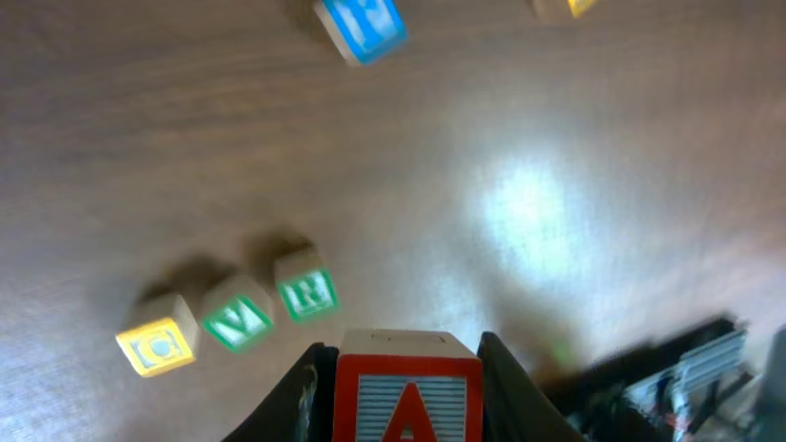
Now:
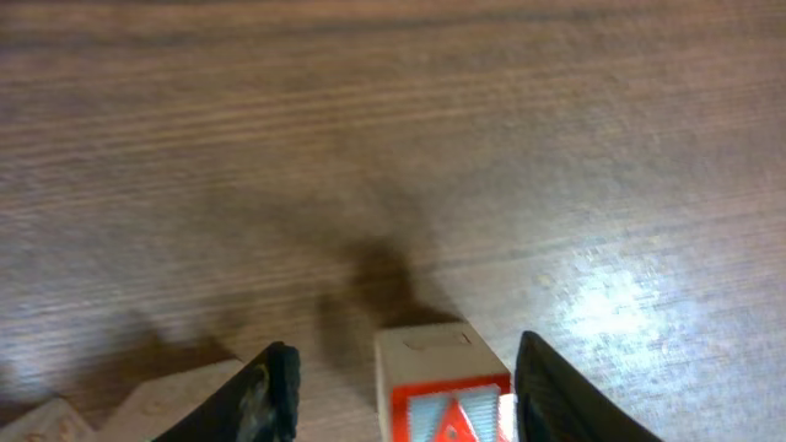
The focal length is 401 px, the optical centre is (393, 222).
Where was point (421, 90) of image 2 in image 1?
[391, 132]
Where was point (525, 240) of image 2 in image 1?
[438, 193]
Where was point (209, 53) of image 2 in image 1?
[298, 125]
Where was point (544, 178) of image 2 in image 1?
[446, 166]
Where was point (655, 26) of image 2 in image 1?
[494, 93]
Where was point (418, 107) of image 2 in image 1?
[390, 140]
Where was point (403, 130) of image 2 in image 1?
[384, 151]
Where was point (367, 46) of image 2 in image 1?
[367, 115]
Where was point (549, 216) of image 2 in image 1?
[449, 182]
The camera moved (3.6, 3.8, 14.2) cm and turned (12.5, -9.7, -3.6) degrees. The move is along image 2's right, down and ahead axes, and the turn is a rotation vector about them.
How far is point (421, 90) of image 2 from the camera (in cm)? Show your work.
Match in image 1: (391, 132)
Lens distortion: small
Without the rotation = (391, 132) rotated by (-12.5, 9.7, 3.6) degrees = (462, 223)
Disparity in y = 223 - 90 = 133 px
Pixels from centre = 223 - 222 = 1 px
Depth = (focal length · move down - pixels from centre · move ahead) / disparity = (401 · 3.8 - 1 · 14.2) / 133 = (1523.8 - 14.2) / 133 = 1509.6 / 133 = 11.4 cm
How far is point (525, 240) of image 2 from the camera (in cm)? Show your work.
Match in image 1: (438, 193)
Lens distortion: small
Without the rotation = (438, 193) rotated by (-12.5, 9.7, 3.6) degrees = (509, 287)
Disparity in y = 287 - 240 = 47 px
Pixels from centre = 287 - 222 = 65 px
Depth = (focal length · move down - pixels from centre · move ahead) / disparity = (401 · 3.8 - 65 · 14.2) / 47 = (1523.8 - 923) / 47 = 600.8 / 47 = 12.8 cm
